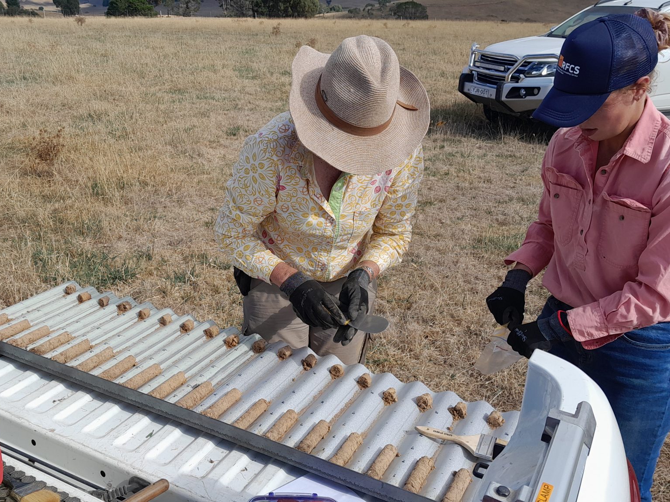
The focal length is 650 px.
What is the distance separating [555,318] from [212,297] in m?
3.01

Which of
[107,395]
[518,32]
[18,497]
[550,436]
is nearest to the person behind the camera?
[550,436]

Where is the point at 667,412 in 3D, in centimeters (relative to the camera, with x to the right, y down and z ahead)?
(110, 53, 222)

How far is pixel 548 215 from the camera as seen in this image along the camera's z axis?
2584mm

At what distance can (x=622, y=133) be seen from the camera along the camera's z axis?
210 centimetres

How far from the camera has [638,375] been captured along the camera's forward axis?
2172mm

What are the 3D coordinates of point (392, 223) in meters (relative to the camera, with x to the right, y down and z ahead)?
(0.25, -0.12, 2.89)

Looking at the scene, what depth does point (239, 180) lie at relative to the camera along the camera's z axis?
2.57 metres

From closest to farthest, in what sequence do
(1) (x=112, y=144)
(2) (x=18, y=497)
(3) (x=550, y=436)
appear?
(3) (x=550, y=436) < (2) (x=18, y=497) < (1) (x=112, y=144)

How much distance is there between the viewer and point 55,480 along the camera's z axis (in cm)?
213

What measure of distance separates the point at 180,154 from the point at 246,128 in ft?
5.33

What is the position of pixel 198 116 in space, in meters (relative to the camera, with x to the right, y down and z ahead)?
(-2.17, -2.15, 10.21)

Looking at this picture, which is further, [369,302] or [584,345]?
[369,302]

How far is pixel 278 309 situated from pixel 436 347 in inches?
63.7

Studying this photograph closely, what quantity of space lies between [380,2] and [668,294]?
3072 inches

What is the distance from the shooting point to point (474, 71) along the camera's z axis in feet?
31.9

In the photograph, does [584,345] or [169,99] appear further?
[169,99]

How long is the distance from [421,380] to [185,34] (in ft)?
74.4

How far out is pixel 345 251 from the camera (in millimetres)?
2837

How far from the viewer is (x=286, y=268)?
2.64 metres

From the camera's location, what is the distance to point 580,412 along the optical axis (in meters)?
1.40

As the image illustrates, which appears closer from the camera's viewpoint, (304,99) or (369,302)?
(304,99)

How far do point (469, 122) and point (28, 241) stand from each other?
707 cm
